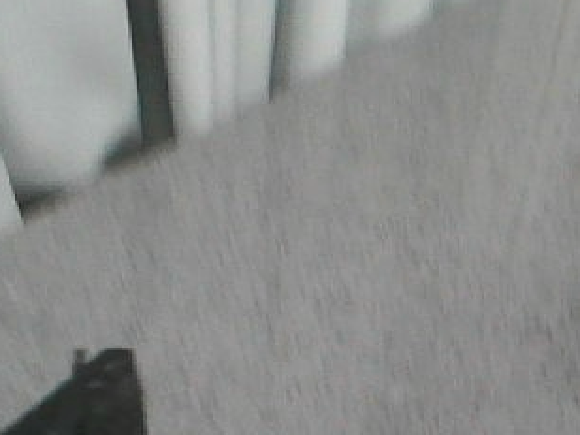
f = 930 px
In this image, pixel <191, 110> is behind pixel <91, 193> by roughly 0.071 m.
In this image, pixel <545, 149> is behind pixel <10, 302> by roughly 0.141 m.
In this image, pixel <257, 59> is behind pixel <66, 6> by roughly 0.121 m.
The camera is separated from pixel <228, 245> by 0.434 m.
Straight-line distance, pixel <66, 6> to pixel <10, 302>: 0.147 m.
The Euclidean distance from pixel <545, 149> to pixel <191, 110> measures 0.206 m.
